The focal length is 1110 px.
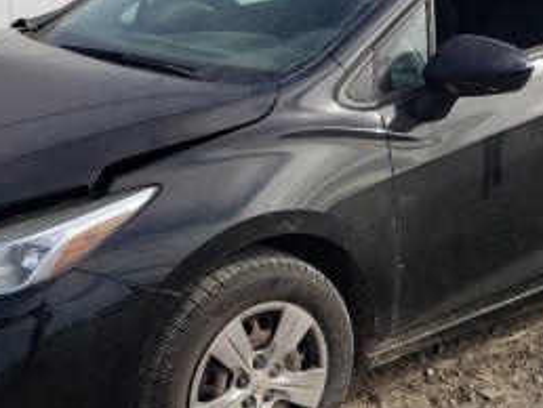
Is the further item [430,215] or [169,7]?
[169,7]

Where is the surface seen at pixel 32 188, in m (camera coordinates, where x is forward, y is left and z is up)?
(2.77, 0.59, 0.04)

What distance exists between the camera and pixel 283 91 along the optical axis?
3.07 m

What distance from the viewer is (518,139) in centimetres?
342

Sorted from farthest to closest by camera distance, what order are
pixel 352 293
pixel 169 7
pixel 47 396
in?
pixel 169 7, pixel 352 293, pixel 47 396

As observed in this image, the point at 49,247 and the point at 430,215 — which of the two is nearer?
the point at 49,247

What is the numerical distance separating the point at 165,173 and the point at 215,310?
37 cm

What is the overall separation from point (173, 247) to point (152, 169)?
226 mm

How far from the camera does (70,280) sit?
2653mm

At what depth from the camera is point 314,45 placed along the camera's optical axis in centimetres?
325

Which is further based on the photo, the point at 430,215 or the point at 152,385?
the point at 430,215

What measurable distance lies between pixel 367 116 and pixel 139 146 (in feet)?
2.24

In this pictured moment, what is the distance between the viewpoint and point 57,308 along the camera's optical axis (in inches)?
104

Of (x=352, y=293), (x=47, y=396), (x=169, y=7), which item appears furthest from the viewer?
(x=169, y=7)

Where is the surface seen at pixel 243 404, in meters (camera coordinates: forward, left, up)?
(2.96, 0.08, -0.53)

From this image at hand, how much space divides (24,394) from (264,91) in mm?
1040

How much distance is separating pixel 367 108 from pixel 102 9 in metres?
1.37

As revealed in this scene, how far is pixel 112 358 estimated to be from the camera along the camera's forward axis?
8.85 ft

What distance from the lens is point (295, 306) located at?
299cm

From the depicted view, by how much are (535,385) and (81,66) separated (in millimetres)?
1812

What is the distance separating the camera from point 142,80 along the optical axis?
10.5ft

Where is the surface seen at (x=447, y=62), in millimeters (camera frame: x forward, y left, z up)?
(3155, -503, 406)

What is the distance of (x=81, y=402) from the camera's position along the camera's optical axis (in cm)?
271
